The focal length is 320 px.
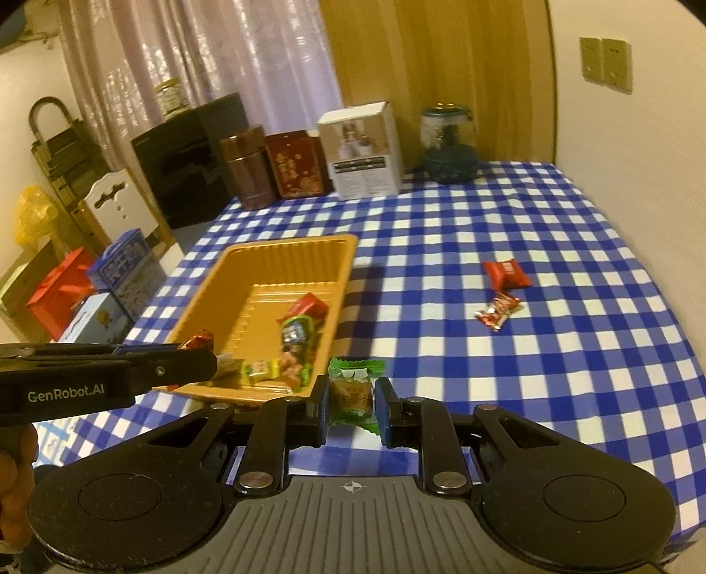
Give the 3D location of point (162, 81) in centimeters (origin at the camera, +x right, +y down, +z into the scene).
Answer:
(-102.6, -121.6, 124.5)

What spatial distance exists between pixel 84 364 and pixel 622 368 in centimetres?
43.4

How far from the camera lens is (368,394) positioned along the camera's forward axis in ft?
0.446

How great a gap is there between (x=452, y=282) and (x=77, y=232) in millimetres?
2127

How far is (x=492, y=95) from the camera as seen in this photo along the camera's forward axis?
579 millimetres

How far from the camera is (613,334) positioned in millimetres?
301

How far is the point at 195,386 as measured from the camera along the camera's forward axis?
0.302 meters

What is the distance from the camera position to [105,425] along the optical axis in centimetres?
35.0

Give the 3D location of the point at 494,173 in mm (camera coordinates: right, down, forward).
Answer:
(319, -301, 648)

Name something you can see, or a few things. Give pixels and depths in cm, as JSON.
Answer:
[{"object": "red pillow-shaped packet", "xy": [505, 274], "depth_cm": 38.1}, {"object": "green snack packet", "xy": [355, 391], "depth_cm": 13.7}, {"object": "blue checked tablecloth", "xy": [552, 367], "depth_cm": 29.9}, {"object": "red-and-white twisted candy", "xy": [499, 311], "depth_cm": 35.8}]

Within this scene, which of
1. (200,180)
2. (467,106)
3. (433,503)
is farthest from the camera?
(200,180)

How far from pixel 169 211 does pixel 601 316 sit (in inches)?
47.54

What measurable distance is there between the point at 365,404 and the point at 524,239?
0.448 meters

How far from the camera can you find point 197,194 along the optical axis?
936 mm

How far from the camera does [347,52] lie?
56.2 centimetres

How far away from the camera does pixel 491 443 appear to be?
71 millimetres

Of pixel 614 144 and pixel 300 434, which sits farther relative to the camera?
pixel 614 144

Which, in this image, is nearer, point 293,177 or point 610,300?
point 610,300
